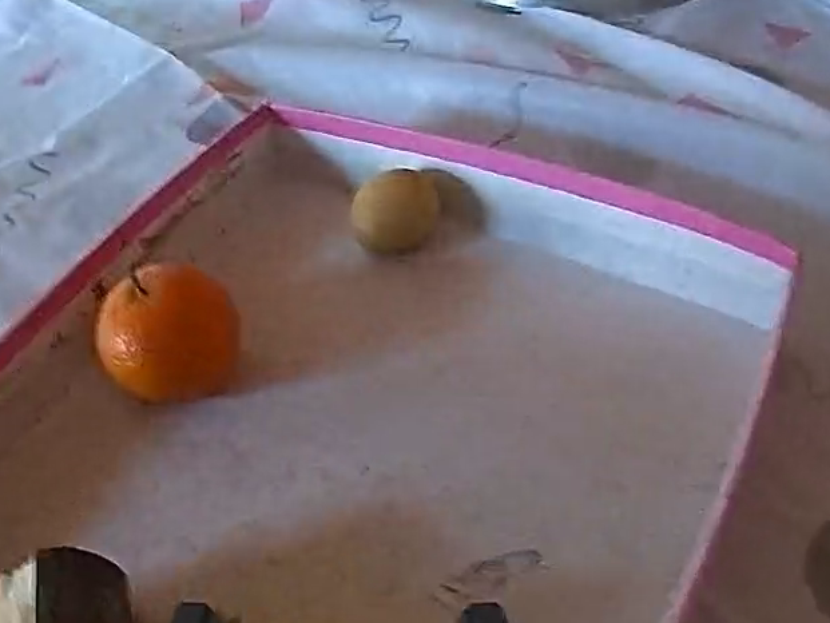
Which side of the frame, left or right, would you cut away to lose the orange located at x=165, y=326 while keeping the small yellow fruit located at x=394, y=206? Answer: left
Suppose the picture is rotated 270 degrees clockwise. Is the orange located at x=165, y=326 then in the bottom or top half? Answer: bottom
